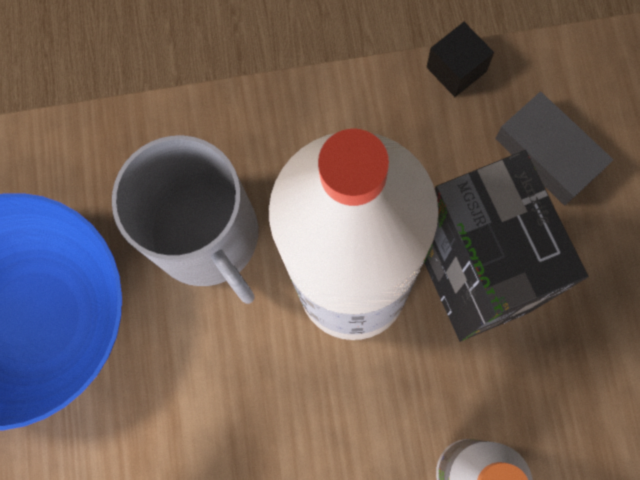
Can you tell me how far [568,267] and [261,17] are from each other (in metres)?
1.188

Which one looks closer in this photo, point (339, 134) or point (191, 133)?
point (339, 134)

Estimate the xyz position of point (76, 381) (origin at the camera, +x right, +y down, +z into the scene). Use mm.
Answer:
(-187, 108, 597)

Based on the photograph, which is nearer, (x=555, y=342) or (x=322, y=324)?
(x=322, y=324)

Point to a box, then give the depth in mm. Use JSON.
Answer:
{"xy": [499, 246], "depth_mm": 470}

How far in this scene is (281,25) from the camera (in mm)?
1526

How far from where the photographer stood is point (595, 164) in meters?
0.618

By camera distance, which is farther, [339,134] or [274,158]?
[274,158]

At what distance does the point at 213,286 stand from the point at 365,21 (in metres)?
1.014

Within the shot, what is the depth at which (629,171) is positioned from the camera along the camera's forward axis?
25.35 inches

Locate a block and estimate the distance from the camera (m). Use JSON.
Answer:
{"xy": [459, 59], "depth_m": 0.633}

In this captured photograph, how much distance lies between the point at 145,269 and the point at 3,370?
137mm

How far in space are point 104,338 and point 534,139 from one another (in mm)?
375

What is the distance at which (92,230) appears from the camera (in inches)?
23.16

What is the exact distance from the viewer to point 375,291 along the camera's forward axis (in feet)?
1.303

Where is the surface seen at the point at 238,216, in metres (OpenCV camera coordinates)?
(-0.057, -0.016, 0.545)

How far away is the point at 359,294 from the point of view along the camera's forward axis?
15.69 inches

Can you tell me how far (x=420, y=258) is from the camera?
0.397 meters

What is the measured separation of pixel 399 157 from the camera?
38.5cm
